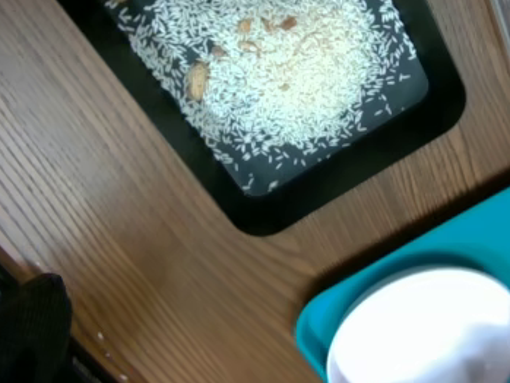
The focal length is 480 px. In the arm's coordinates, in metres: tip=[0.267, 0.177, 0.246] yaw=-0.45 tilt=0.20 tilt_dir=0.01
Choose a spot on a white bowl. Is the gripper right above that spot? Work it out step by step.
White bowl: pixel (424, 342)
Spot straight below the gripper: (233, 53)
Offset right in the picture ~ 0.171 m
Offset up in the picture ~ -0.286 m
Picture right, in the arm's axes = (cos(yaw), sin(yaw)) = (cos(-0.45), sin(-0.45)) = (0.900, -0.435)
Picture up, in the arm's axes = (-sin(yaw), cos(yaw)) = (0.435, 0.900)
Move = offset right * picture right + offset up * picture up = 0.171 * (0.900, -0.435) + (-0.286) * (0.435, 0.900) = (0.029, -0.332) m
Goal = tip + move = (0.267, 0.177) + (0.029, -0.332) = (0.296, -0.155) m
Distance to move = sqrt(0.029**2 + (-0.332)**2) = 0.333 m
Lined up (within 0.02 m)? 0.333 >= 0.02, so no
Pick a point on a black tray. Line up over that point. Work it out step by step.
Black tray: pixel (262, 214)
Spot straight below the gripper: (233, 53)
Offset right in the picture ~ 0.016 m
Offset up in the picture ~ -0.123 m
Picture right, in the arm's axes = (cos(yaw), sin(yaw)) = (cos(-0.45), sin(-0.45)) = (0.900, -0.435)
Picture up, in the arm's axes = (-sin(yaw), cos(yaw)) = (0.435, 0.900)
Move = offset right * picture right + offset up * picture up = 0.016 * (0.900, -0.435) + (-0.123) * (0.435, 0.900) = (-0.039, -0.118) m
Goal = tip + move = (0.267, 0.177) + (-0.039, -0.118) = (0.228, 0.059) m
Distance to move = sqrt((-0.039)**2 + (-0.118)**2) = 0.124 m
Lined up before moving (within 0.02 m)? 0.124 >= 0.02, so no
